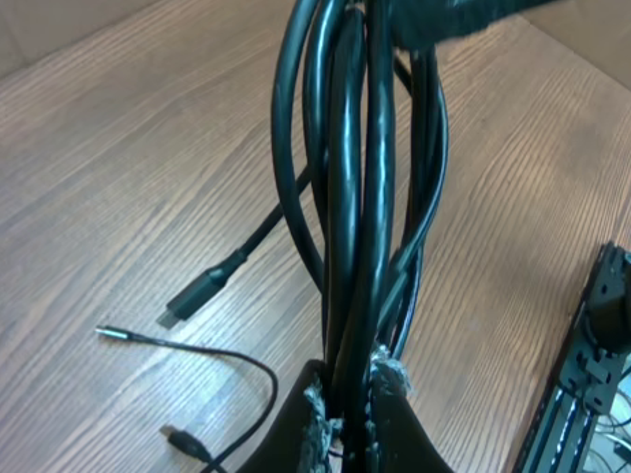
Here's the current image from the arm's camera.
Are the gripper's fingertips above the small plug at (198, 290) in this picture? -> No.
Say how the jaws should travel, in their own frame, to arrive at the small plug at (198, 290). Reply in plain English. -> Move the gripper 163 millimetres left, 188 millimetres down and 312 millimetres forward.
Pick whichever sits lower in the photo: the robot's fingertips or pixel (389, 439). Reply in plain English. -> Pixel (389, 439) is lower in the photo.
